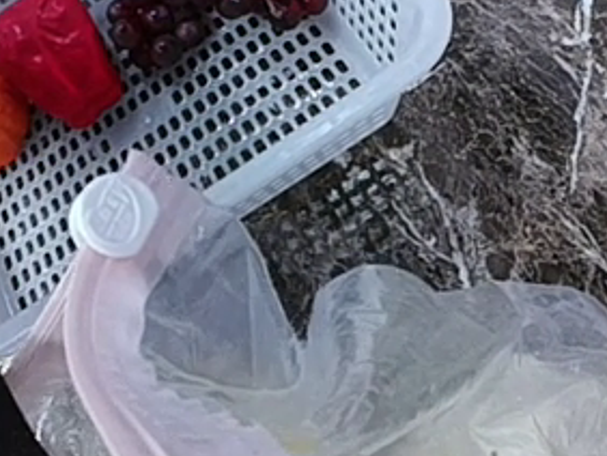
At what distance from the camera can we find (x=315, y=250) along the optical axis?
1.347ft

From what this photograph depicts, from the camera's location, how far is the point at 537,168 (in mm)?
390

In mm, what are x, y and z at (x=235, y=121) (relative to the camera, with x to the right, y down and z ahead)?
(-41, -64, 439)

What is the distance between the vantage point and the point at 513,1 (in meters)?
0.421

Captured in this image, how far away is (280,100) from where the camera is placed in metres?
0.437

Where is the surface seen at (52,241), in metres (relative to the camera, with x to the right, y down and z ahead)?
(-0.159, 0.011, 0.450)

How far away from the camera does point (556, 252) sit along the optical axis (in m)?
0.374

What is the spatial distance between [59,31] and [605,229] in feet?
1.105

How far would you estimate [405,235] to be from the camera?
399mm

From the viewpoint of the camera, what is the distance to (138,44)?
445 millimetres

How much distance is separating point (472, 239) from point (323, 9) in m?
0.163

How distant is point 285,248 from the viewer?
415 millimetres

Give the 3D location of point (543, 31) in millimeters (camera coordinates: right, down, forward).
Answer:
(143, -114, 410)

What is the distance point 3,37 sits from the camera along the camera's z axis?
424 mm
